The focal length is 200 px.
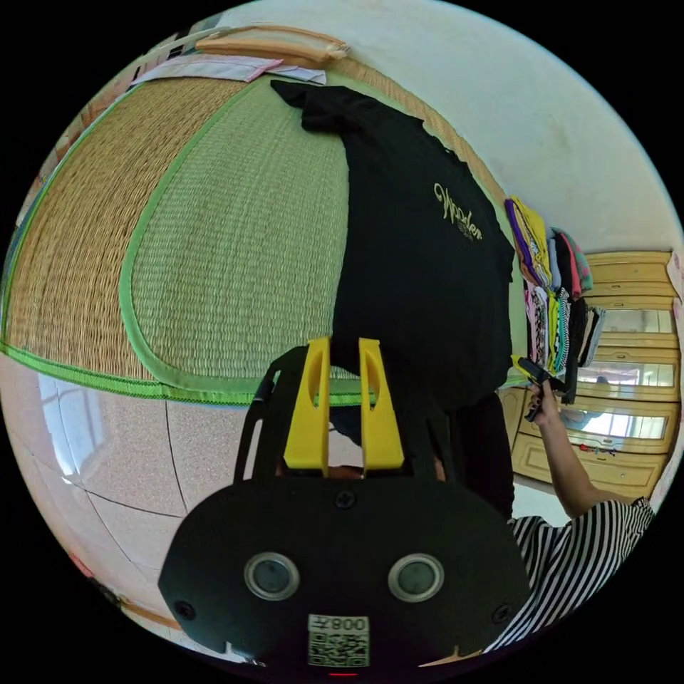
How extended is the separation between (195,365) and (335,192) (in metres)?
0.244

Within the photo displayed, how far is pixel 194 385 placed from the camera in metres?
0.136

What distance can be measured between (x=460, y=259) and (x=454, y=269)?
0.045m

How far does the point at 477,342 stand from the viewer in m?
0.376

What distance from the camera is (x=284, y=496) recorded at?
1.84 inches

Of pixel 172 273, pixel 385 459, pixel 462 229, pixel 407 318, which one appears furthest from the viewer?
pixel 462 229

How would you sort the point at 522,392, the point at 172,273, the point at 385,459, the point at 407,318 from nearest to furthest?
the point at 385,459
the point at 172,273
the point at 407,318
the point at 522,392

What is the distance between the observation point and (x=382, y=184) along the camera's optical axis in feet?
0.784

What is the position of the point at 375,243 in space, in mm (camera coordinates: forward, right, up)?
(231, 39, 133)

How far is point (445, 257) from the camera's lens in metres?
0.318

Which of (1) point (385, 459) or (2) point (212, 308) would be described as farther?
(2) point (212, 308)

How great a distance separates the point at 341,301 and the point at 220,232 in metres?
0.138

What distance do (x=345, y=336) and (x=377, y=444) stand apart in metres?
0.151

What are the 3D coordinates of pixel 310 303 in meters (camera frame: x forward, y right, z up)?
(0.191, -0.033, 0.045)

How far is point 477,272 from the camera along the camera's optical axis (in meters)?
0.386

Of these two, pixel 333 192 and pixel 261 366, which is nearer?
pixel 261 366

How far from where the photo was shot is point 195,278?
13.3 cm

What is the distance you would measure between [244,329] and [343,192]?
0.676 feet

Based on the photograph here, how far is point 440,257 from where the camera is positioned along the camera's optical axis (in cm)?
30.9

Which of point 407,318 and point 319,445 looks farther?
point 407,318

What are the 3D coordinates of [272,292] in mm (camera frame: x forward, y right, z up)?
(171, -65, 51)

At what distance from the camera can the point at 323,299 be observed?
0.648 feet

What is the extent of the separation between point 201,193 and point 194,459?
2.791 feet
